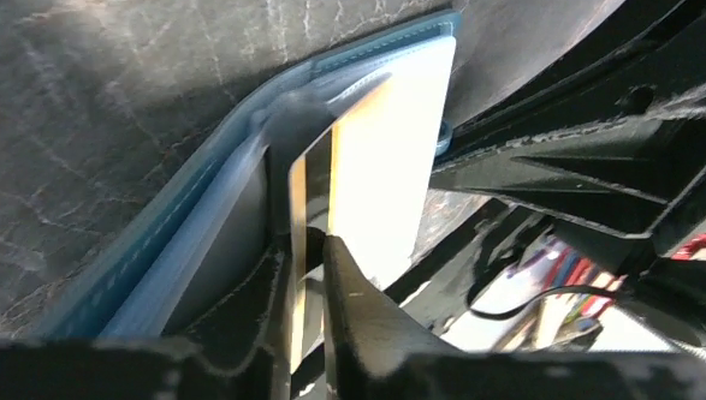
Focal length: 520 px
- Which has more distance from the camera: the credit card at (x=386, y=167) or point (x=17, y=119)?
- The credit card at (x=386, y=167)
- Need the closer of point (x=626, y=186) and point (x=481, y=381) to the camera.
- Point (x=481, y=381)
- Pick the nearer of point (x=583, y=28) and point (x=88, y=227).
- Point (x=88, y=227)
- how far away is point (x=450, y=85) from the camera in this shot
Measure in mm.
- 190 millimetres
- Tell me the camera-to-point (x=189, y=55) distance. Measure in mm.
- 103 millimetres
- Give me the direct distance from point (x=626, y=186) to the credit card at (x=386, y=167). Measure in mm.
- 79 millimetres
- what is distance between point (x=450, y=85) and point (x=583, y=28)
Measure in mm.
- 104 millimetres
